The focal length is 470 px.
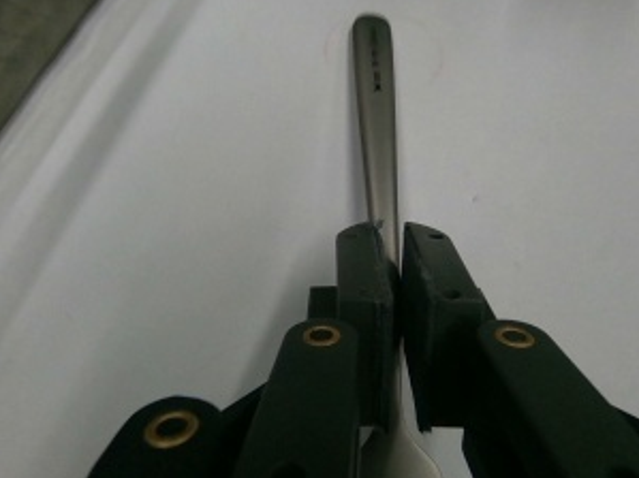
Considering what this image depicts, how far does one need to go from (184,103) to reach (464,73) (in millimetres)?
89

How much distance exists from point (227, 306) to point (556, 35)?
14.3 centimetres

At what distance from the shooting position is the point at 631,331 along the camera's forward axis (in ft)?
0.369

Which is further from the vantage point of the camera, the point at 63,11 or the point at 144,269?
the point at 63,11

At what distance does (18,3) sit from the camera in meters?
0.129

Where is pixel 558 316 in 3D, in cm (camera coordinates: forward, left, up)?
(11.4, -6.1, -2.0)

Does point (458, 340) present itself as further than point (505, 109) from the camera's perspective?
No

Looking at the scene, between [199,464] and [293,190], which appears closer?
[199,464]

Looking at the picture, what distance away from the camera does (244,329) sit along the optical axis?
11.4 cm

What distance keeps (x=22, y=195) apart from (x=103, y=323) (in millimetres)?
45

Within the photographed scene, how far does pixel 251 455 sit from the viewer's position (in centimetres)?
5.0

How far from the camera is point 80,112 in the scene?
14.2cm

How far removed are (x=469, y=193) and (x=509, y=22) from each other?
0.074 metres

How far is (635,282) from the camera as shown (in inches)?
4.64

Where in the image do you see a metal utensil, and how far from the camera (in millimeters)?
[375, 114], 138 millimeters

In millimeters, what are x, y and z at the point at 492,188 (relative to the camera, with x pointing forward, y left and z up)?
(130, -50, 14)

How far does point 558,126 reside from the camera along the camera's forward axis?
0.139 metres

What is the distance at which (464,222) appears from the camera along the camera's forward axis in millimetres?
126
